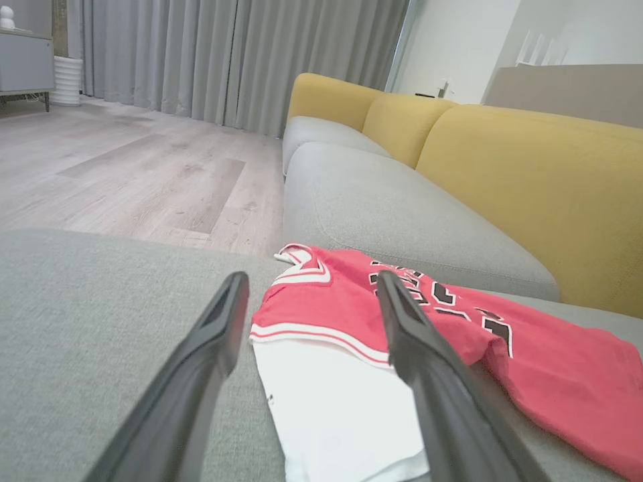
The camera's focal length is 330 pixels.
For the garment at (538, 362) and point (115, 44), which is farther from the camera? point (115, 44)
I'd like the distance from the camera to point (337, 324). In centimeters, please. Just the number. 27.6
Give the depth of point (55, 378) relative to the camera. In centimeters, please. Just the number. 19.2
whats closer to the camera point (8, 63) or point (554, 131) point (554, 131)
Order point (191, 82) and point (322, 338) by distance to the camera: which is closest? point (322, 338)
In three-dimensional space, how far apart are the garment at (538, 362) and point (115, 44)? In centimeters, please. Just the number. 386.5
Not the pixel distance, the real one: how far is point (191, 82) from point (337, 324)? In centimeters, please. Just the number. 352.1
